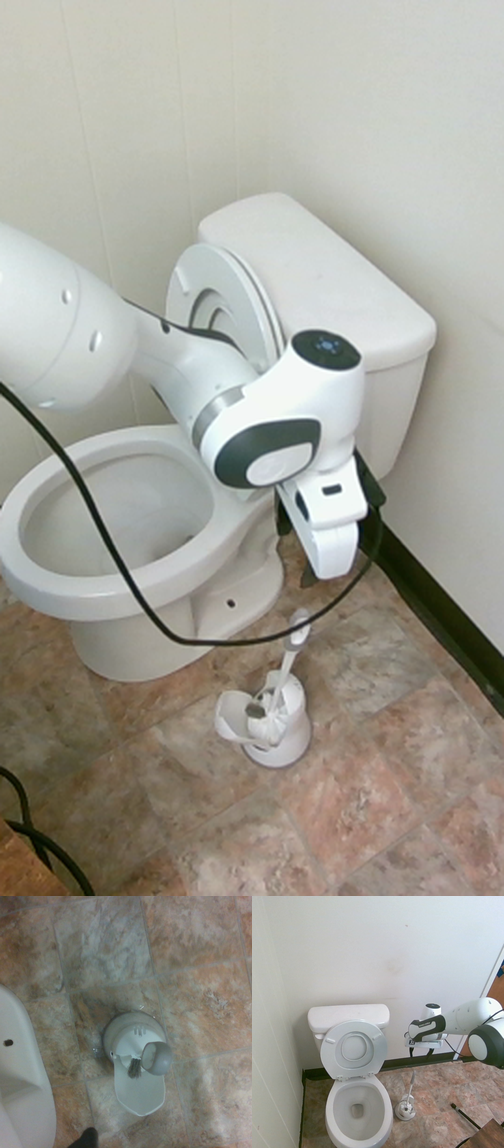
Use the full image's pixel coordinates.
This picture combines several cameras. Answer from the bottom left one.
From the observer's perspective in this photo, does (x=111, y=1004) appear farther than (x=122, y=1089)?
Yes

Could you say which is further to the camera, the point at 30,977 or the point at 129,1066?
the point at 30,977

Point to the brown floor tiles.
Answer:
(204, 1001)

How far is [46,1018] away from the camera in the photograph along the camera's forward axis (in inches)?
27.44

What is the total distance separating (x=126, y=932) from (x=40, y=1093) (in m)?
0.39

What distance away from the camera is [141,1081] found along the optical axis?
595mm

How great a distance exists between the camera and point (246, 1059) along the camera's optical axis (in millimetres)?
709

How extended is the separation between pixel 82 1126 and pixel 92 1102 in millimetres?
58

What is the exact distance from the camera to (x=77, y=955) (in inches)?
27.35

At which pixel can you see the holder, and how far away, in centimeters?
[140,1094], 57.2 centimeters

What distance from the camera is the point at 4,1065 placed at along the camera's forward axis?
679mm

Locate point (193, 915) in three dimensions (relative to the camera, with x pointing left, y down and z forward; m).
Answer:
(-0.146, -0.230, 0.698)

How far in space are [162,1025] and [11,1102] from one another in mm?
346

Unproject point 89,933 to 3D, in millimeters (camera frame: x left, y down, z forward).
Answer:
(81, -194, 694)

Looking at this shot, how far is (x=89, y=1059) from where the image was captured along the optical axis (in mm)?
701

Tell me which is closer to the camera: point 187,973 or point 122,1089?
point 122,1089

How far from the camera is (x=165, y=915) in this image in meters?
0.70

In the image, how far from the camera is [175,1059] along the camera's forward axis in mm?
706

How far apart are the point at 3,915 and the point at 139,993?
1.125 feet
